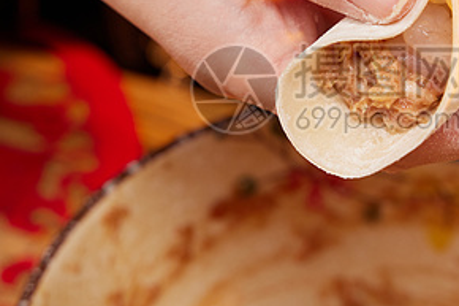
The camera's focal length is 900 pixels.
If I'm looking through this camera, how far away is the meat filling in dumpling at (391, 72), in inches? 8.4 inches
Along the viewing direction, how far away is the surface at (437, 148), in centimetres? 20.5 centimetres
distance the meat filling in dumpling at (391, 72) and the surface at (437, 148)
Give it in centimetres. 2.1 centimetres
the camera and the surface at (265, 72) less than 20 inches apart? Yes
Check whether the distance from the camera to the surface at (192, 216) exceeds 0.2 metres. Yes
